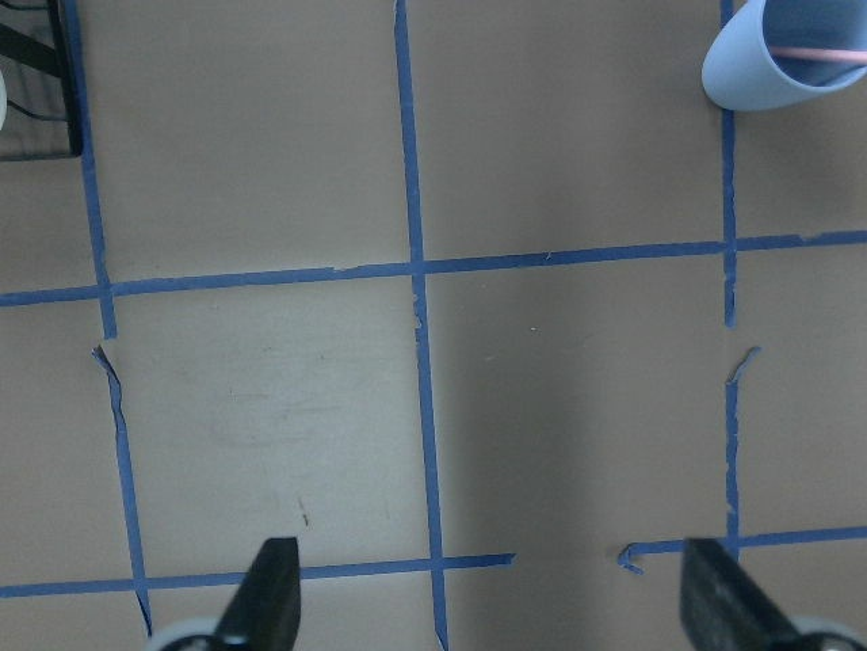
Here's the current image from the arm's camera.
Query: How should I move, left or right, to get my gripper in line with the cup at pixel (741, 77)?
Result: right
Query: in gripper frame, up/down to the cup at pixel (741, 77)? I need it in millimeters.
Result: Shift 189 mm up to line up.
